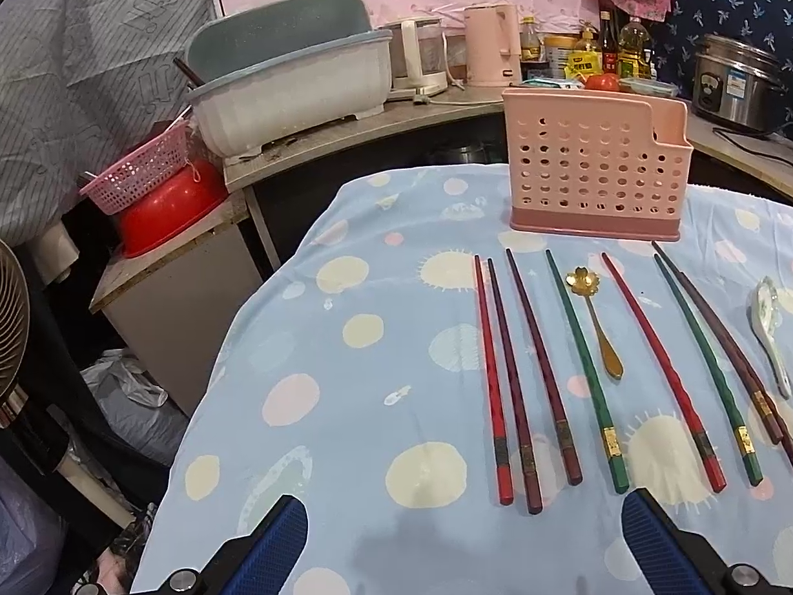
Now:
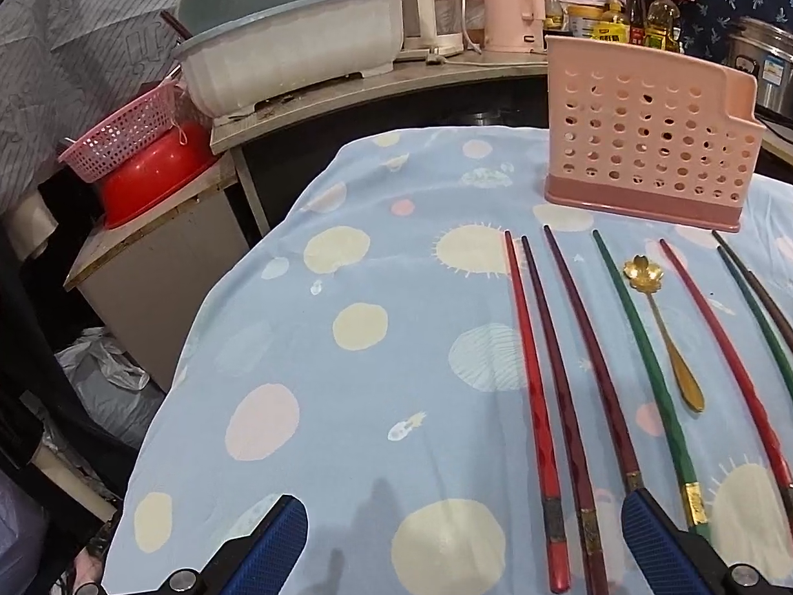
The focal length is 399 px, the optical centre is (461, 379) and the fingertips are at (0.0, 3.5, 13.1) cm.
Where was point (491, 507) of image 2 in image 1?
[457, 446]
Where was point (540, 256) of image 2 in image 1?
[501, 273]
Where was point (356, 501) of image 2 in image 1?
[360, 448]
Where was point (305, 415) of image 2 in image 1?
[323, 394]
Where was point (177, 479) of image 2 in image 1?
[221, 446]
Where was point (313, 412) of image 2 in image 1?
[328, 393]
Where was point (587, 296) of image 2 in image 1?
[536, 301]
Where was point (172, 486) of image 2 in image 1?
[217, 451]
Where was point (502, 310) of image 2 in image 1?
[469, 314]
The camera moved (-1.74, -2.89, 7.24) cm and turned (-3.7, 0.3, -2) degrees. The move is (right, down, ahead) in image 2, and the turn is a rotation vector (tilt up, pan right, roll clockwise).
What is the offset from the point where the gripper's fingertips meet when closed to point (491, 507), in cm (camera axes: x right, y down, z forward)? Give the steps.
In image 1: (457, 446)
Lens distortion: small
Without the rotation = (457, 446) rotated by (3.7, -0.3, 2) degrees = (453, 420)
Shift in y = 420 - 507 = -87 px
Pixels from centre = 420 - 379 = 41 px
Depth = (focal length × move down - pixels from centre × move ahead) / shift = (399 × (-2.89) - 41 × 7.24) / (-87) = (-1153.11 - 296.84) / (-87) = -1449.95 / (-87) = 16.7 cm
Right of the camera ≈ 1.3 cm
Down from the camera ≈ 5.6 cm
Offset = (right, down, depth) - fingertips = (1.3, 5.6, 16.7) - (0.0, 3.5, 13.1) = (1.3, 2.1, 3.6) cm
Would the fingertips close on that exact spot? no
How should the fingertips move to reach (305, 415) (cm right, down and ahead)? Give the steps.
In image 1: (323, 394)
Lens distortion: small
Without the rotation = (323, 394) rotated by (3.7, -0.3, 2) degrees = (321, 363)
Shift in y = 363 - 415 = -52 px
Pixels from centre = 363 - 379 = -16 px
Depth = (focal length × move down - pixels from centre × move ahead) / shift = (399 × (-2.89) - (-16) × 7.24) / (-52) = (-1153.11 - (-115.84)) / (-52) = -1037.27 / (-52) = 19.9 cm
Right of the camera ≈ -8.2 cm
Down from the camera ≈ 1.9 cm
Offset = (right, down, depth) - fingertips = (-8.2, 1.9, 19.9) - (0.0, 3.5, 13.1) = (-8.2, -1.6, 6.8) cm
Would the fingertips close on that exact spot? no
